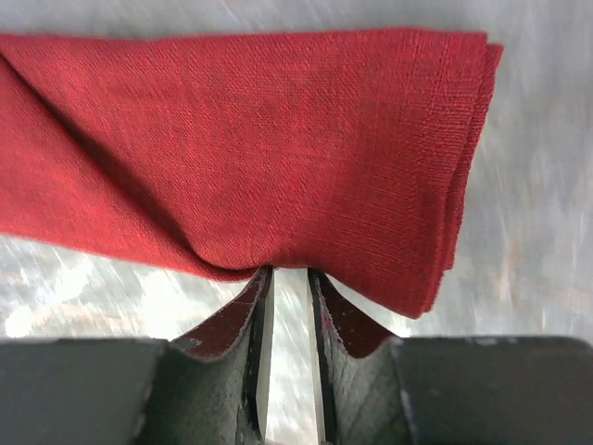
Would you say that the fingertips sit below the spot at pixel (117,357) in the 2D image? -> no
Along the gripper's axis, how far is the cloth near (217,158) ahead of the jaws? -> 2.4 cm
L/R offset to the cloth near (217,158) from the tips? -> 2.6 cm to the left
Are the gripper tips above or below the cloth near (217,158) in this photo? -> below
